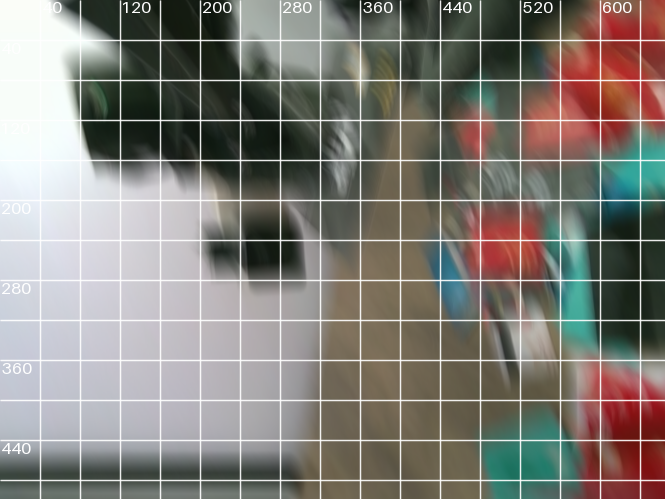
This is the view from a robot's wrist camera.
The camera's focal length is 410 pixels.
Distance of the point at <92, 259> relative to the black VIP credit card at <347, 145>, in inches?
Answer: Approx. 26.0 inches.
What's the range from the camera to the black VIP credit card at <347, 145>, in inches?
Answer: Approx. 6.6 inches.
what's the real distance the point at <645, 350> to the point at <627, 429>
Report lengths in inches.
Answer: Approx. 1.8 inches.
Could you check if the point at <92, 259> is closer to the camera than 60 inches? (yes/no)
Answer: Yes.
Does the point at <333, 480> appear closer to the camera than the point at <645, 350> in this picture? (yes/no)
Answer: No.
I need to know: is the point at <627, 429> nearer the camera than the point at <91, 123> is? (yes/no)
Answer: Yes.
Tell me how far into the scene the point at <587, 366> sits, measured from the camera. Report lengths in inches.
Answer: Approx. 10.0 inches.
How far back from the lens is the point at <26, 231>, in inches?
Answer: Approx. 25.7 inches.
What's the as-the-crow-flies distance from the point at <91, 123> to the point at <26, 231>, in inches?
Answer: Approx. 20.3 inches.
